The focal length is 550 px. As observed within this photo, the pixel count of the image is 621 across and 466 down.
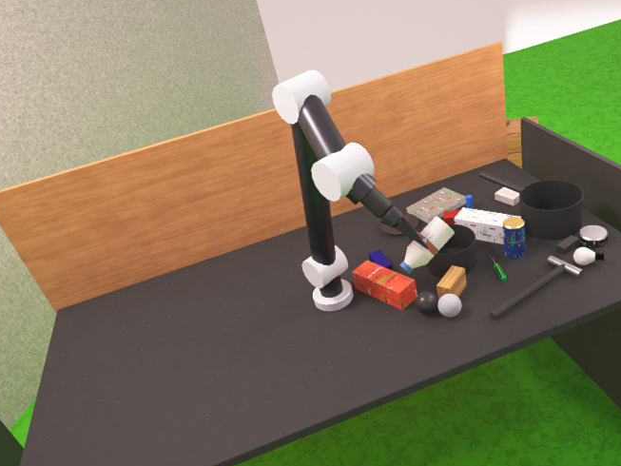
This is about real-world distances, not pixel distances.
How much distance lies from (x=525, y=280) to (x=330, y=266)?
0.59 m

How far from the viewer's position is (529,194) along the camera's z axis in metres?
1.83

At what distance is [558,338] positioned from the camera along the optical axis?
2.51m

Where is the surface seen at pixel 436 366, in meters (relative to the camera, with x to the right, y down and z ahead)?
(0.330, 0.348, 1.405)

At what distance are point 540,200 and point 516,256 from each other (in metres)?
0.30

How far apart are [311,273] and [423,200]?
660 mm

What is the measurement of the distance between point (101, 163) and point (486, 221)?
4.230ft

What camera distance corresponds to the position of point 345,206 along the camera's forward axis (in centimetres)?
217.8

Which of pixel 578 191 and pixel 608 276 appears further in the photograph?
pixel 578 191

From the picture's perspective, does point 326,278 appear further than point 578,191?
No

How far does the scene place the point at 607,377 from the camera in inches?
86.63

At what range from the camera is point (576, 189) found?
1751mm

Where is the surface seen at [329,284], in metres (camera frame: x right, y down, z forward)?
(0.059, 0.158, 1.671)

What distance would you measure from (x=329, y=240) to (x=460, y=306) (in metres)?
0.42

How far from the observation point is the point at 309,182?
56.57 inches

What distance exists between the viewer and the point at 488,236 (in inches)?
70.34

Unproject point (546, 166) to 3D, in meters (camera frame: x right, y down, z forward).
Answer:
(0.949, -0.266, 2.136)

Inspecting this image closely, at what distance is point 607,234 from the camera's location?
1628mm

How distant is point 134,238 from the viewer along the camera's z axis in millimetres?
2027

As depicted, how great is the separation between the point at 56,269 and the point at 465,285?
1.41 m
